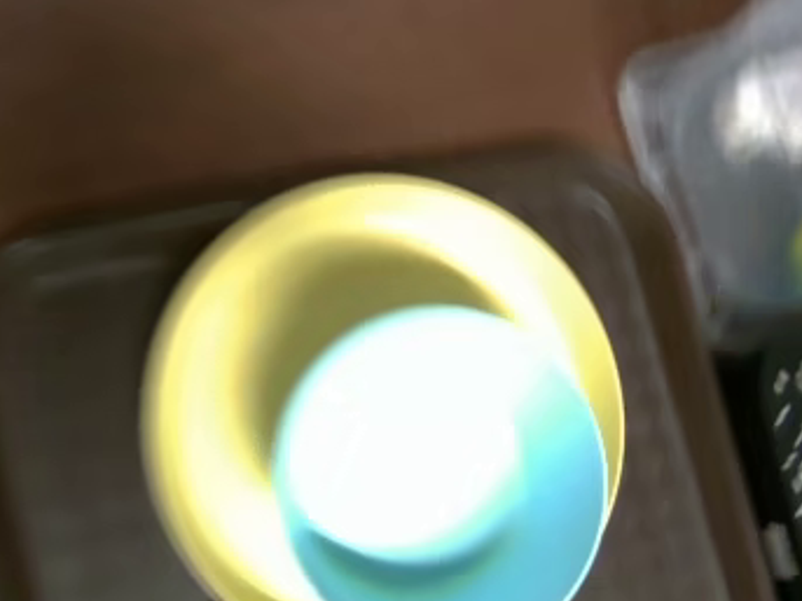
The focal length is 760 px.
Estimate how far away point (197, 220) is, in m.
0.295
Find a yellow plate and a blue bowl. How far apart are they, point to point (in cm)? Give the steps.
Yellow plate: at (361, 246), depth ≈ 30.4 cm
Blue bowl: at (440, 468), depth ≈ 30.7 cm
Offset in the image plane ≈ 9.4 cm
Depth offset = 30.7 - 30.4 = 0.3 cm
Distance = √(offset in the image plane² + depth offset²) = √(9.4² + 0.3²) = 9.4 cm
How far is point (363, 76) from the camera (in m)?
0.324
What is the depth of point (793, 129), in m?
0.345
